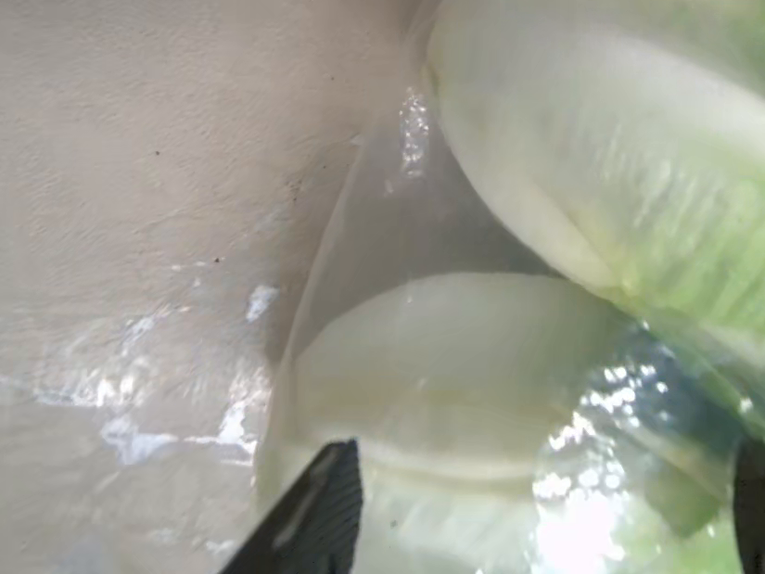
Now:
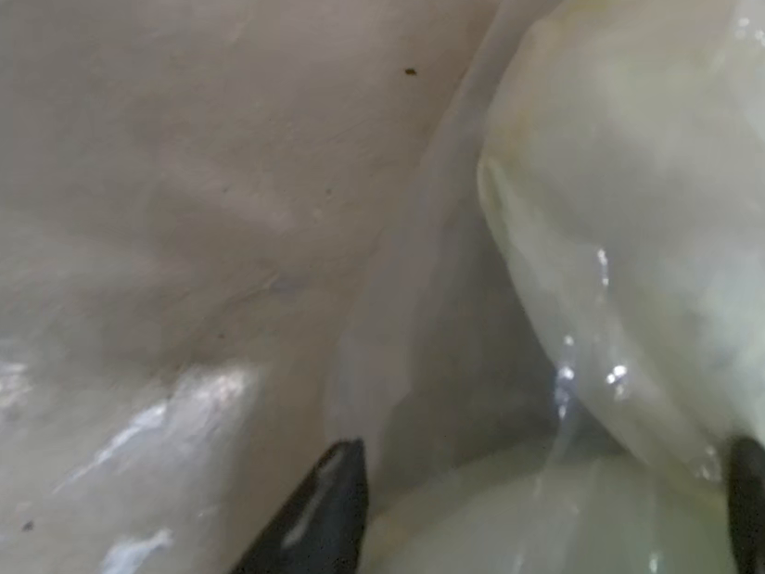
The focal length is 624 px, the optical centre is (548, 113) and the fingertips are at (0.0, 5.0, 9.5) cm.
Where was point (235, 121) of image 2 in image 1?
[340, 38]
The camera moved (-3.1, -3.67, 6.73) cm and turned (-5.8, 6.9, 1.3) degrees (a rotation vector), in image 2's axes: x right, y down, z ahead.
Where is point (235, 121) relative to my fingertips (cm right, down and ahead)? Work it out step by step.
In image 1: (340, 38)
Lens distortion: small
With the camera's turn undone = (340, 38) rotated by (5.8, -6.9, -1.3) degrees = (245, -27)
Parallax in y = -27 - 121 = -148 px
Pixels from centre = -27 - 113 = -140 px
Depth = (focal length * move down - pixels from centre * move ahead) / parallax = (624 * (-3.67) - (-140) * 6.73) / (-148) = (-2290.08 - (-942.2)) / (-148) = -1347.88 / (-148) = 9.1 cm
Right of the camera = (x - centre x) * depth / focal length = (235 - 548) * 9.1 / 624 = -4.6 cm
Down from the camera = (y - centre y) * depth / focal length = (121 - 113) * 9.1 / 624 = 0.1 cm
Offset = (right, down, depth) - fingertips = (-4.6, 0.1, 9.1) - (0.0, 5.0, 9.5) = (-4.6, -4.9, -0.4) cm
Would the fingertips close on that exact spot? no
